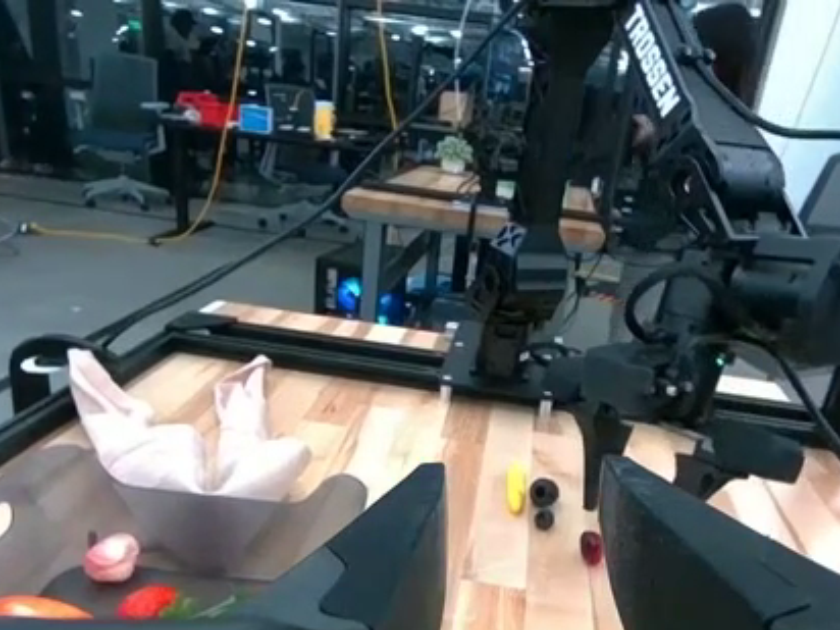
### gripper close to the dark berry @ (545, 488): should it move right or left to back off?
left

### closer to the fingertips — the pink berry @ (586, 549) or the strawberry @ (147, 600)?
the strawberry

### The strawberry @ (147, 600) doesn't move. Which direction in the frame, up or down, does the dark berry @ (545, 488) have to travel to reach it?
down

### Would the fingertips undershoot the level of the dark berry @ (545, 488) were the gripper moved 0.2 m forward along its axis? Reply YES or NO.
YES

